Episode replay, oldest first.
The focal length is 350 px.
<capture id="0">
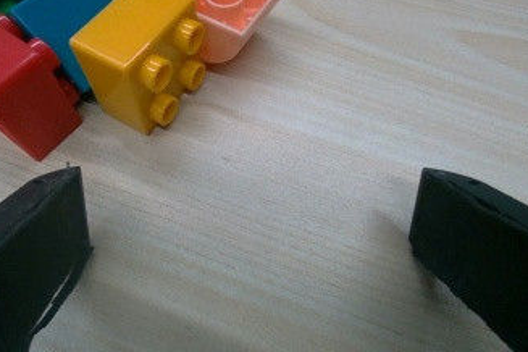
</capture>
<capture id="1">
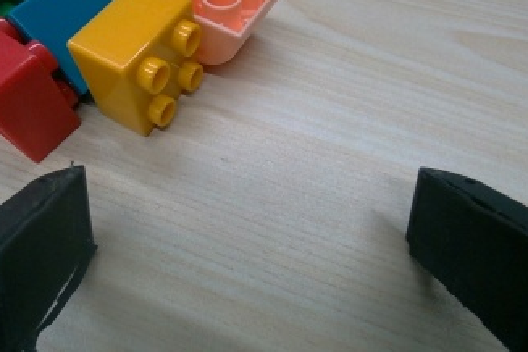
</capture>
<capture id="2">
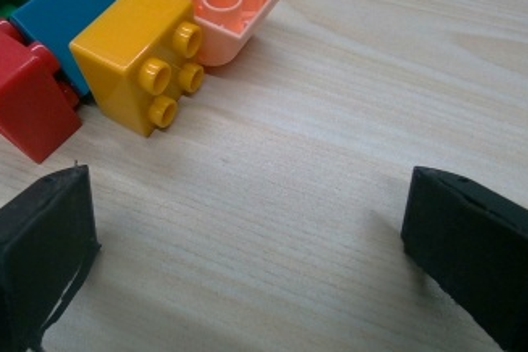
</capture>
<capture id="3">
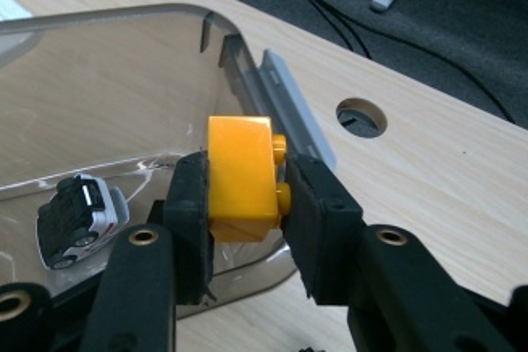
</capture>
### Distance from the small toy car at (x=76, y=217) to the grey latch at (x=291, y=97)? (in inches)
The Euclidean distance from the grey latch at (x=291, y=97) to the small toy car at (x=76, y=217) measures 5.6 in.

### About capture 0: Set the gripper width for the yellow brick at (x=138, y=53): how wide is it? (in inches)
For the yellow brick at (x=138, y=53), the width is 1.6 in.

